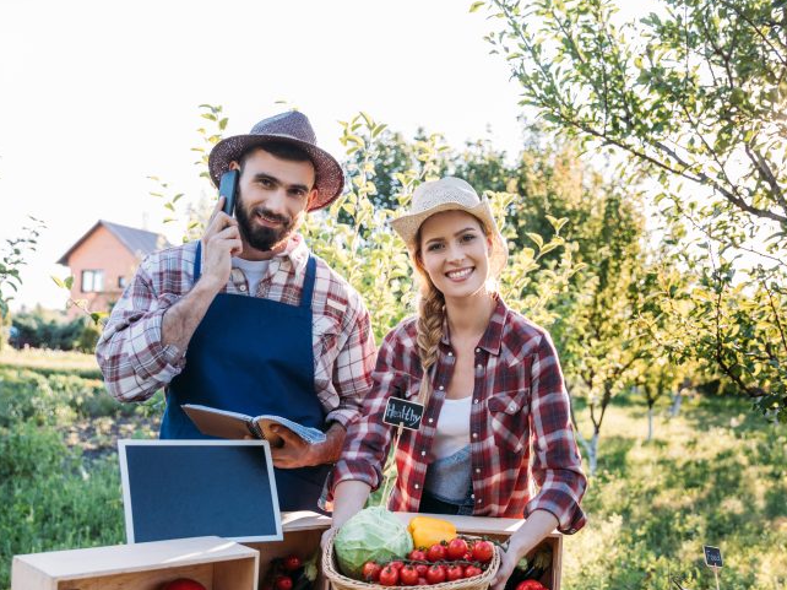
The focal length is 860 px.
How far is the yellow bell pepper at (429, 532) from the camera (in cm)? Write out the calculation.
Endpoints: (409, 531), (456, 531)
Physical size ≈ 13.1 cm
Apparent size = 456 − 409 = 47 px
Depth = focal length × physical size / apparent size = 860 × 13.1 / 47 = 239.7 cm
